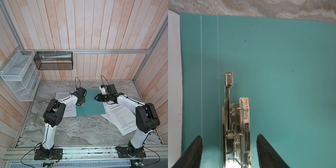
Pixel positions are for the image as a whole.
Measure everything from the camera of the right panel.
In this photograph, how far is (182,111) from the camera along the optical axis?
9.1cm

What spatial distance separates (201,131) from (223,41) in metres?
0.107

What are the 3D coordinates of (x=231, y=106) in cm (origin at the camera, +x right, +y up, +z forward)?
(-2.4, -2.4, 10.7)

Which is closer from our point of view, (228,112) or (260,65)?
(228,112)

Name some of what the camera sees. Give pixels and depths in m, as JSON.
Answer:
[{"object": "thin lever", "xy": [228, 78], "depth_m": 0.105}]

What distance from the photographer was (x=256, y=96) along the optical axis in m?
0.124

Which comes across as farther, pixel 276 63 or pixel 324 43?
pixel 324 43

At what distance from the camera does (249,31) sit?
5.13 inches

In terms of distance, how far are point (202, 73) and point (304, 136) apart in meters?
0.152

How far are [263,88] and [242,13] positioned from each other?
10.0cm

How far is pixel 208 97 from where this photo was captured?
102 mm

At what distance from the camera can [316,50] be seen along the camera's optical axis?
16.6 centimetres

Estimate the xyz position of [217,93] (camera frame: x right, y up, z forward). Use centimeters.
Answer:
(-4.1, -1.1, 10.7)

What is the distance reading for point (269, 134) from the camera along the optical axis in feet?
0.411

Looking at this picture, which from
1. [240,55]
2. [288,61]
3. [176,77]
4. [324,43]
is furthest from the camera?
[324,43]

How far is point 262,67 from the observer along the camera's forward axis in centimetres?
13.1

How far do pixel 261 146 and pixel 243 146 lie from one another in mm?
26

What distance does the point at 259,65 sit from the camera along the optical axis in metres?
0.130
